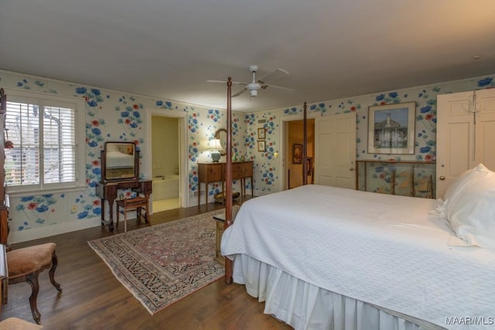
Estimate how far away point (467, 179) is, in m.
1.824
